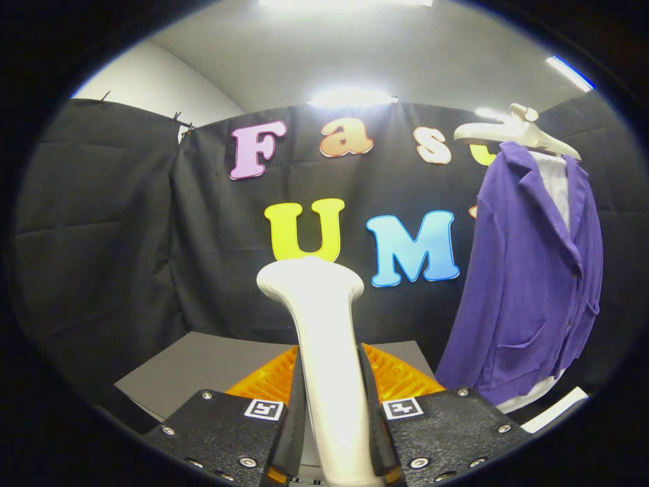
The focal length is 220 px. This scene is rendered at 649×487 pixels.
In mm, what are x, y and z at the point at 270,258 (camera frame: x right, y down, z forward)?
(-212, 67, 842)

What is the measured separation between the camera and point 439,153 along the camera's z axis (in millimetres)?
848

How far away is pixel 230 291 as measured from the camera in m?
0.825

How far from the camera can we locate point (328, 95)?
83.27 inches

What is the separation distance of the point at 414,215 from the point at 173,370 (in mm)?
955

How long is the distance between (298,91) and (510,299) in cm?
281.1

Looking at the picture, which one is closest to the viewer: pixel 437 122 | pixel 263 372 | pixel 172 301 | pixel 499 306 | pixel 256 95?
pixel 263 372

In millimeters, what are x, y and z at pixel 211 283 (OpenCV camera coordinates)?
(-468, 186, 821)

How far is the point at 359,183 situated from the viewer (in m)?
0.862

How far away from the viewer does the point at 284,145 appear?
2.817 ft

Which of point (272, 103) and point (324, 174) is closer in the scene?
point (324, 174)

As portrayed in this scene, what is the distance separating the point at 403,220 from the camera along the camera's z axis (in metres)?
0.841

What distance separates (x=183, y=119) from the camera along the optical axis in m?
1.059

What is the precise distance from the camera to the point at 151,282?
0.685 meters

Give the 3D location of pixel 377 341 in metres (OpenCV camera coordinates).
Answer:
(0.219, 0.470, 0.822)

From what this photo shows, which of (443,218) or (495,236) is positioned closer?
(495,236)

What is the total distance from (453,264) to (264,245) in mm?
775

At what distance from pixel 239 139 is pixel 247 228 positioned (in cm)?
48.0

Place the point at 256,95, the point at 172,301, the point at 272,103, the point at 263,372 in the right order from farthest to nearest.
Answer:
the point at 272,103
the point at 256,95
the point at 172,301
the point at 263,372

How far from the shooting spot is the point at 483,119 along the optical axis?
87.9cm

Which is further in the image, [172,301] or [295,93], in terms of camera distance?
[295,93]

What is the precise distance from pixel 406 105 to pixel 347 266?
3.272 feet

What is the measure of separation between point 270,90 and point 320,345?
276.7cm
